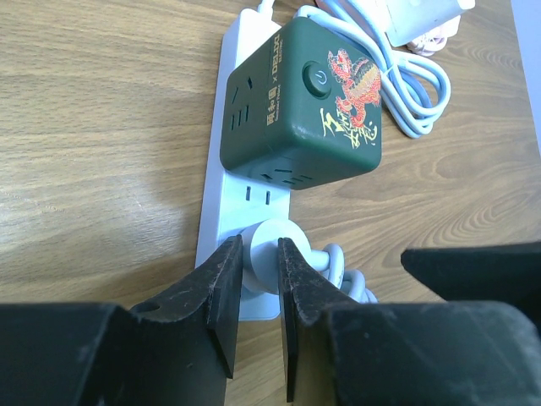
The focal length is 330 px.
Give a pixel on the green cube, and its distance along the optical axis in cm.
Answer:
[297,101], 12.1 cm

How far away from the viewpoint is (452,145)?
379mm

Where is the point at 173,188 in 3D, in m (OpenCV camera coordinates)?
(-0.053, -0.011, 0.177)

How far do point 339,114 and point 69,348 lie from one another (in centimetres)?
12.2

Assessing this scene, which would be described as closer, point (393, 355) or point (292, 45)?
point (393, 355)

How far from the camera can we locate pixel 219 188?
16.7 centimetres

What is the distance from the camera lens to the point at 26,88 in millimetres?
143

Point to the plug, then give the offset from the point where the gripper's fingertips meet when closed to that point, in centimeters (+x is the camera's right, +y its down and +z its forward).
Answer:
(259, 232), offset (0.0, -0.5, 0.2)

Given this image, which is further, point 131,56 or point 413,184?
point 413,184

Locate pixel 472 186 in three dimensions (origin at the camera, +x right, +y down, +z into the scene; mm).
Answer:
(244, -26, 399)

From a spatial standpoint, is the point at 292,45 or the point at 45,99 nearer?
the point at 292,45

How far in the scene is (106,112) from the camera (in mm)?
162

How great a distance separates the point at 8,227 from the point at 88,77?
0.255ft

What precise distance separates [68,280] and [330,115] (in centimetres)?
13.3

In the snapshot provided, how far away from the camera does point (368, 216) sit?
0.273 metres

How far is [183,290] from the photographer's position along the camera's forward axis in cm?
8.6

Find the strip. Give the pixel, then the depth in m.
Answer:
[221,170], 0.167 m

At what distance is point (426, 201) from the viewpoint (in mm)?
330

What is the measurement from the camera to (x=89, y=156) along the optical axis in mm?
155

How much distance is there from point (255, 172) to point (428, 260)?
0.402 feet
